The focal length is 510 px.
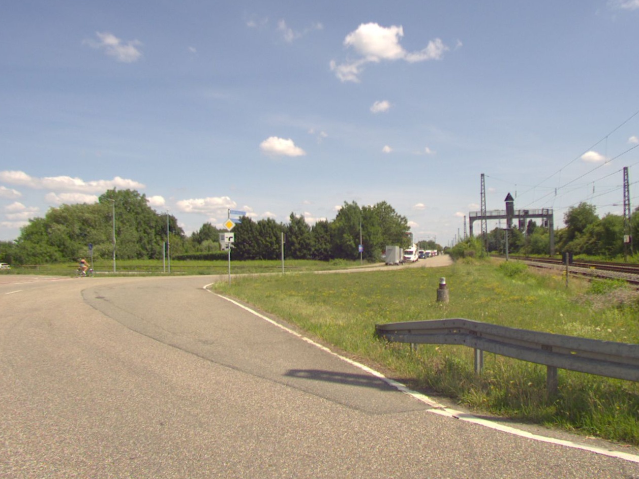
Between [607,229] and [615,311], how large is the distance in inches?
2882

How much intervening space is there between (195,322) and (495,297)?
46.0 feet

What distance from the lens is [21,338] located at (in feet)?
32.9

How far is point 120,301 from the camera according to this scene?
17.9 m

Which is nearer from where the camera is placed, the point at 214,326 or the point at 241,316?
the point at 214,326

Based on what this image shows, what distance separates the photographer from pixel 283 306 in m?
15.0

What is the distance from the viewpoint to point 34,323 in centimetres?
1238

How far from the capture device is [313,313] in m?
13.1

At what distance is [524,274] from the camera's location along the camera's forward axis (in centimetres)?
3397

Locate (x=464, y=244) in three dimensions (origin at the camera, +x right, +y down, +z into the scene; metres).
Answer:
(18.99, 0.57, 65.95)

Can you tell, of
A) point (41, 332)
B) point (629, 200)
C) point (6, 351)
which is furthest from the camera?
point (629, 200)

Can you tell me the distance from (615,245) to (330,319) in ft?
250

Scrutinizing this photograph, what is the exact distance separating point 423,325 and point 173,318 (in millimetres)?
6055

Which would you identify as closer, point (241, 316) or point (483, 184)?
point (241, 316)

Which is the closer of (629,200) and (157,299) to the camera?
(157,299)

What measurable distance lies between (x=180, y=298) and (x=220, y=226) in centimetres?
426

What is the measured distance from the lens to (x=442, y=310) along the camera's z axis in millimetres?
14732

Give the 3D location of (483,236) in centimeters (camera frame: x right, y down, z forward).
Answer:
(1993, -28, 6108)

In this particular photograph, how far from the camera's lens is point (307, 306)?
1511cm

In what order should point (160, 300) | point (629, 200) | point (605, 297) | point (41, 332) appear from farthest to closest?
1. point (629, 200)
2. point (160, 300)
3. point (605, 297)
4. point (41, 332)

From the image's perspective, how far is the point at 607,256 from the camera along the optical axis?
7389 cm

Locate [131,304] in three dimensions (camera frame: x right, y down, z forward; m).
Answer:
(-6.17, 2.06, 16.79)

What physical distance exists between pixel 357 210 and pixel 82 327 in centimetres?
6848
